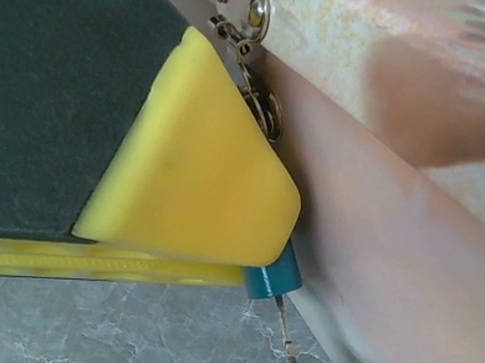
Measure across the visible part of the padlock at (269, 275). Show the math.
Real size ≈ 1.1 cm
Endpoints: (245, 287), (296, 263)
Size in the image = √((296 − 245)² + (287 − 263)²) = 56 px
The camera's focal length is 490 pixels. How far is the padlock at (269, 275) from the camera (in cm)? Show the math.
Depth = focal length × real size ÷ size in the image = 490 × 1.1 ÷ 56 = 9.6 cm
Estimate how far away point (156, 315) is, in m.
0.237
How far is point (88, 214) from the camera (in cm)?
6.2
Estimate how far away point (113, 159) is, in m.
0.064
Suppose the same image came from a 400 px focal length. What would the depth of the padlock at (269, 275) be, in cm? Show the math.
Depth = focal length × real size ÷ size in the image = 400 × 1.1 ÷ 56 = 7.9 cm
